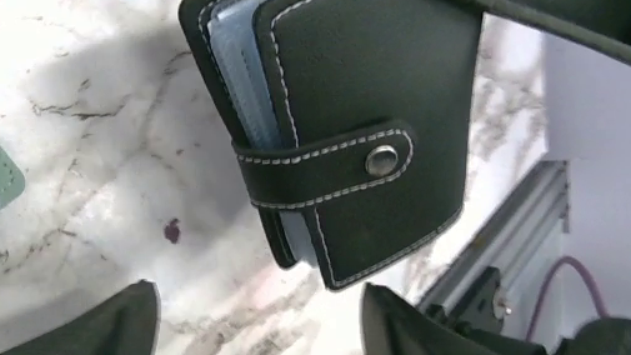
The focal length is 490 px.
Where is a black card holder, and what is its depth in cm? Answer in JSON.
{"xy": [369, 59], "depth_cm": 12.6}
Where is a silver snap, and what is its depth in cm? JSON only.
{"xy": [382, 159], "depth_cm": 14.0}
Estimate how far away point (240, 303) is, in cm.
21.8
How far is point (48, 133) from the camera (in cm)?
15.1
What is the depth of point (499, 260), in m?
0.452
